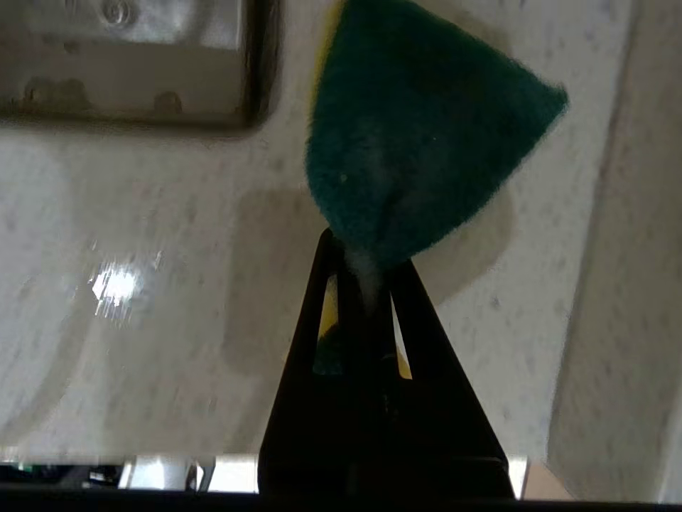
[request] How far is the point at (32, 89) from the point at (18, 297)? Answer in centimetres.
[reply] 5.9 cm
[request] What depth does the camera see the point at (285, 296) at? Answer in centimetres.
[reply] 13.9 cm
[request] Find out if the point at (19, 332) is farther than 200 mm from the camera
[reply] no
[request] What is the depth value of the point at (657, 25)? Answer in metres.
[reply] 0.136 m
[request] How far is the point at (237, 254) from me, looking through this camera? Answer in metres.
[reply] 0.134 m
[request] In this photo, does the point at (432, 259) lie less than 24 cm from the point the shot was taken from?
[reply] yes
